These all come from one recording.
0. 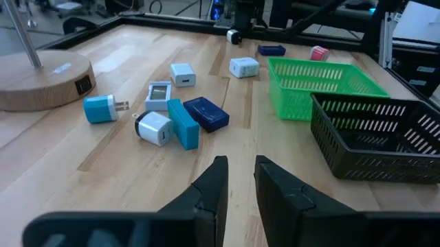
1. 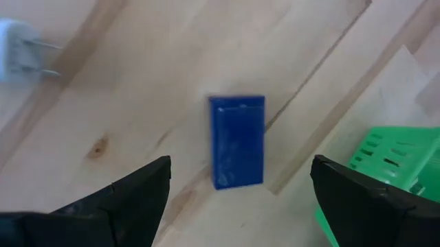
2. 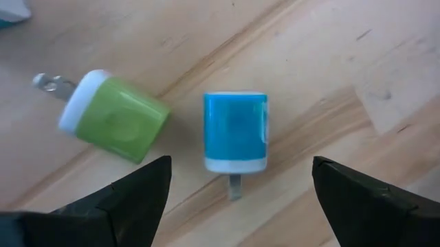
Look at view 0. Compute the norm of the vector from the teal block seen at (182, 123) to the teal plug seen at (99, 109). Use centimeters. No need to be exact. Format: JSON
{"answer_cm": 11}
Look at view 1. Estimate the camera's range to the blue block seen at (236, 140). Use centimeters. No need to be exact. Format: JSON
{"answer_cm": 14}
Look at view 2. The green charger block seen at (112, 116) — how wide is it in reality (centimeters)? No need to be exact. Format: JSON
{"answer_cm": 3}
